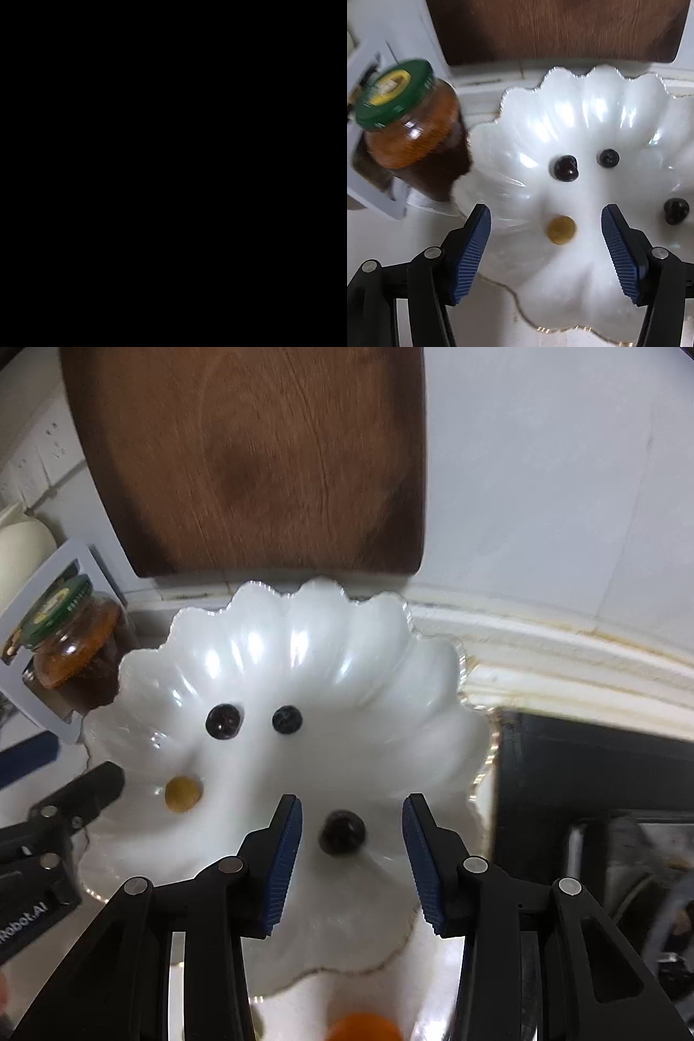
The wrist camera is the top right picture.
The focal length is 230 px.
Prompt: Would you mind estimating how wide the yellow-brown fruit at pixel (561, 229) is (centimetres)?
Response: Roughly 2.9 centimetres.

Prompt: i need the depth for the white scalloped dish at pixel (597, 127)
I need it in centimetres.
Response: Roughly 27.9 centimetres.

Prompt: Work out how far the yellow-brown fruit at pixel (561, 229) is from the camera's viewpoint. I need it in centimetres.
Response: Roughly 20.8 centimetres.

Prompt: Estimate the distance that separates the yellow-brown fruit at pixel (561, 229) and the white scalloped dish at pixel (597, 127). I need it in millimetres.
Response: Roughly 134 millimetres.

